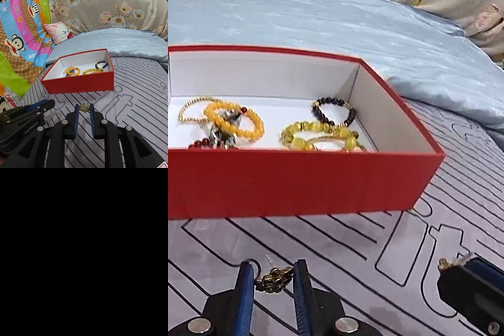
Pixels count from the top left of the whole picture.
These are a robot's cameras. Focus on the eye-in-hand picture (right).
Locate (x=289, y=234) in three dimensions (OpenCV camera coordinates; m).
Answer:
(-0.033, 0.047, 0.203)

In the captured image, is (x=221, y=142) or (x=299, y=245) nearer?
(x=299, y=245)

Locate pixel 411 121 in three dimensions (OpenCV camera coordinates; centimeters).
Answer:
(7.1, -4.3, 26.2)

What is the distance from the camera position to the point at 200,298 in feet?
0.48

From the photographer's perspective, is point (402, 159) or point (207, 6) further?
point (207, 6)

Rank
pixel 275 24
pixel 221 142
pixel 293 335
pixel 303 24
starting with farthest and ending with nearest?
1. pixel 303 24
2. pixel 275 24
3. pixel 221 142
4. pixel 293 335

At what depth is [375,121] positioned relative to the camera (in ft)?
1.05

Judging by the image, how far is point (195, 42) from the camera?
336mm

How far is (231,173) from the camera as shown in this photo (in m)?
0.17

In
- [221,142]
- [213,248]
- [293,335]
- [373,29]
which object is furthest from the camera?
[373,29]

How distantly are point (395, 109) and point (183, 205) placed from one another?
21.2cm

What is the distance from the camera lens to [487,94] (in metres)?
0.57

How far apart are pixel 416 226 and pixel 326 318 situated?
0.18m

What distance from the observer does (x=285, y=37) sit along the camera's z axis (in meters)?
0.43

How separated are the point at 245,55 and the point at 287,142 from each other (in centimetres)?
11.3

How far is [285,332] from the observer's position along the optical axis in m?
0.15

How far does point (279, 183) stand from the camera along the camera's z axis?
0.19 meters

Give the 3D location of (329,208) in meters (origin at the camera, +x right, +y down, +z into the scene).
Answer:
(-0.005, 0.030, 0.222)

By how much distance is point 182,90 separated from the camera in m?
0.29

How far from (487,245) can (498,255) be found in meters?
0.02

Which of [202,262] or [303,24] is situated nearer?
[202,262]

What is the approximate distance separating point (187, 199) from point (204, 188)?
0.02 meters
